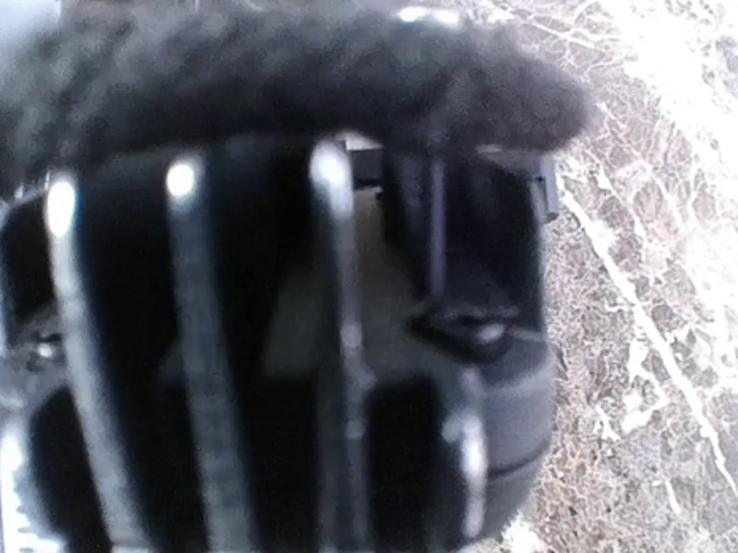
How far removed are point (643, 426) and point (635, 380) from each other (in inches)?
0.86

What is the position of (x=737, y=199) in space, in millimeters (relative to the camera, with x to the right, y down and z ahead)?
(214, -48, 267)

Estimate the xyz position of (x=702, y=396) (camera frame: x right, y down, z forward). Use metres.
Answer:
(0.164, 0.054, 0.228)

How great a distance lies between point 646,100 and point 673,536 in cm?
24.3

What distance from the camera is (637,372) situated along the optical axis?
0.235 m

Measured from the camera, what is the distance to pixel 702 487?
0.694ft

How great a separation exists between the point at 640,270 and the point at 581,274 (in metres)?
0.033

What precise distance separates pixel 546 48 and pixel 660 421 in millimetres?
230

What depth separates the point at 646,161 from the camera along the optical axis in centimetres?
27.9

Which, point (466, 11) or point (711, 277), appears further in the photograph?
point (466, 11)

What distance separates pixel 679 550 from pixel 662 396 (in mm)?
73

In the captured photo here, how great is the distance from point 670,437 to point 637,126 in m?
0.176

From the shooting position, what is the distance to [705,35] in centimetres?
31.9

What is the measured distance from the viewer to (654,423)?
226 millimetres

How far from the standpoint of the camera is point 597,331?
245mm

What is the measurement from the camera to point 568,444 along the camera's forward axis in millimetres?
226

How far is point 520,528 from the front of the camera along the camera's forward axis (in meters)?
0.214

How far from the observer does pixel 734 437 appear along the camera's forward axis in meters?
0.219

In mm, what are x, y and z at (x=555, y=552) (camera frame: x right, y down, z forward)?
(84, 117, 207)
